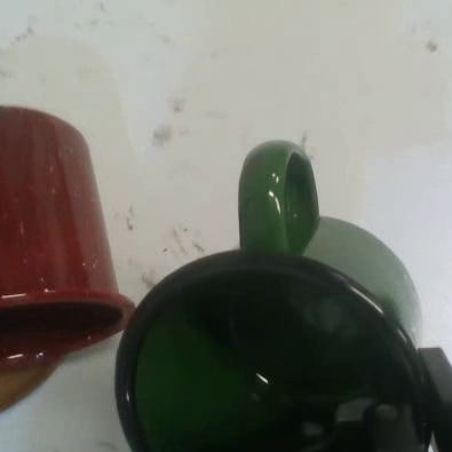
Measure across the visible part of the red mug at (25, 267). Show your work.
True size ≈ 11.9 cm
Endpoints: (25, 109), (25, 364)
Apparent size = 364 − 109 = 255 px
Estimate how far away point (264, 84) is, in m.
0.408
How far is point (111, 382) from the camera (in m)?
0.377
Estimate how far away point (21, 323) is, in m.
0.334
